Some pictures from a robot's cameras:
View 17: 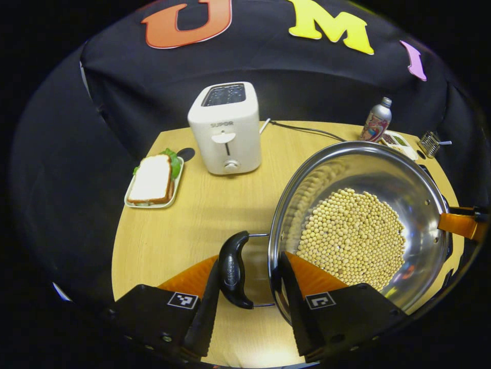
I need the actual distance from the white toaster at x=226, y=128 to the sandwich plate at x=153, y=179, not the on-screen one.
7.8 in
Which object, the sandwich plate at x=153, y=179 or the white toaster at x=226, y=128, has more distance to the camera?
the sandwich plate
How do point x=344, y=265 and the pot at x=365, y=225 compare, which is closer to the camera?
point x=344, y=265
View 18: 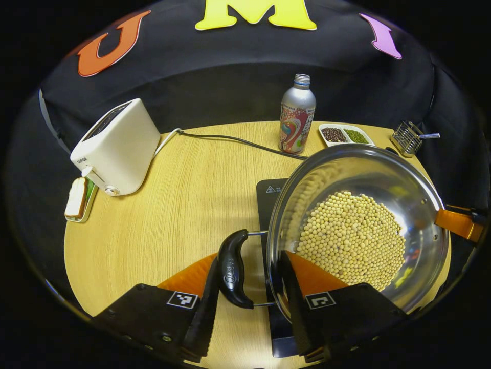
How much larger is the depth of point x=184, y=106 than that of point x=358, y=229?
9.9 in
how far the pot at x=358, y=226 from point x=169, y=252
11.1 in
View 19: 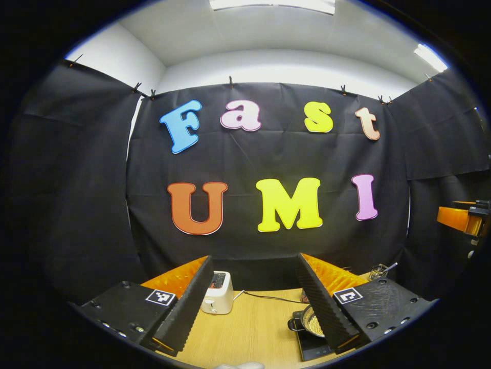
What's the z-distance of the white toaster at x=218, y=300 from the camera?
17.0 in
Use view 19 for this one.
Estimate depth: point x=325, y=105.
31.9 in
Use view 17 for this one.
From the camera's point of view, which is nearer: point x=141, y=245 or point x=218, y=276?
point x=218, y=276
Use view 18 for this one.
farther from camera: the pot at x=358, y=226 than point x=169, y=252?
no
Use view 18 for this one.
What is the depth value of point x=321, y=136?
14.1 in
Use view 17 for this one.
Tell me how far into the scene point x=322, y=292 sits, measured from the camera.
2.6 in
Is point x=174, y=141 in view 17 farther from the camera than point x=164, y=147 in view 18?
yes
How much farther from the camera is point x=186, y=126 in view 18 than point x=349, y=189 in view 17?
11.2 in
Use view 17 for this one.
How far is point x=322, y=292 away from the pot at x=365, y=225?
6.1 in
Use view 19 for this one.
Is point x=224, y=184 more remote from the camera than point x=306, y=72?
no
